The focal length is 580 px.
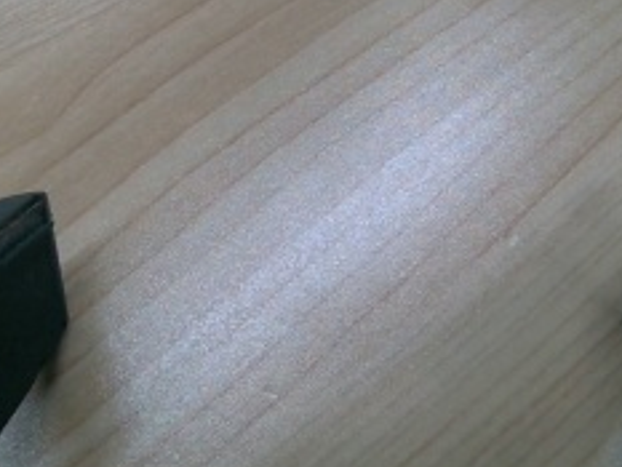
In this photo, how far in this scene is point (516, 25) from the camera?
4.82 inches

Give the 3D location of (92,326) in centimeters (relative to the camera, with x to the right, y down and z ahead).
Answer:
(-3.6, 1.6, 9.6)

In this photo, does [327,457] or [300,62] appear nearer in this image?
[327,457]

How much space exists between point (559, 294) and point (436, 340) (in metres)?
0.023

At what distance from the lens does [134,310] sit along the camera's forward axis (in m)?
0.098

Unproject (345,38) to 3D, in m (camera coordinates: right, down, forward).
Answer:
(0.007, -0.041, 0.120)

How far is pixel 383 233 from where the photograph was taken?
4.09 inches

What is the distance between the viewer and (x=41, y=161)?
108mm

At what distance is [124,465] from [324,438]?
31mm

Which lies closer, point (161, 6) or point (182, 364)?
point (182, 364)

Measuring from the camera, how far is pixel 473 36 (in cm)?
12.1

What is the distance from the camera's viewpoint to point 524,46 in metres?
0.121

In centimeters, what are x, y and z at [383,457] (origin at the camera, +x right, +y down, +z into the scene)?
(1.1, 3.5, 9.0)

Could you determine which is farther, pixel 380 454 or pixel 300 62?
pixel 300 62

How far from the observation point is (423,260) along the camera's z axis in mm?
102

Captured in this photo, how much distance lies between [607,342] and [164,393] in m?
0.074

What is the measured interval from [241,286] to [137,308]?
18 millimetres

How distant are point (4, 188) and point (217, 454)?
0.062 m

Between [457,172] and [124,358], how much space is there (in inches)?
2.67

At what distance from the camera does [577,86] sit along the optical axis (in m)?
0.117

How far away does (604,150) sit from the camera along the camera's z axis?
0.366ft
